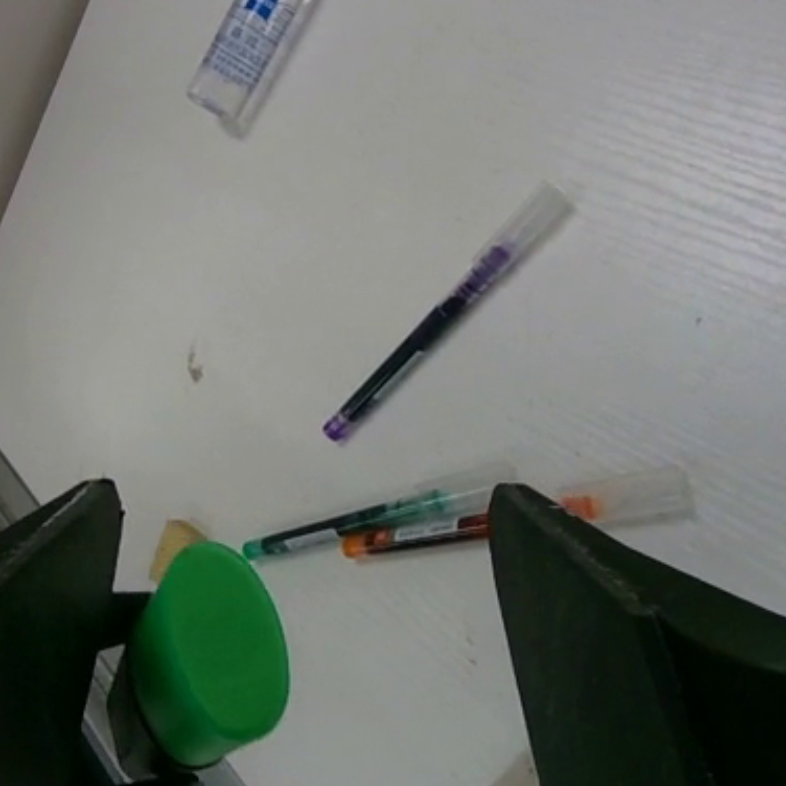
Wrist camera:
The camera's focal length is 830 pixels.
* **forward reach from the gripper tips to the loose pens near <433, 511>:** 9 centimeters
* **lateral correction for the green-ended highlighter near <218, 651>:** left: 1 centimeter
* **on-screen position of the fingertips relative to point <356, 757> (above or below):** above
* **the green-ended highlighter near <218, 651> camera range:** 11 centimeters
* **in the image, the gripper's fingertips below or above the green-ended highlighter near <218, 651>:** above
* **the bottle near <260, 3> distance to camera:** 42 centimeters
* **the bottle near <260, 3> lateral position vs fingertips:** left: 2 centimeters
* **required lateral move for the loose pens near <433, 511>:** right
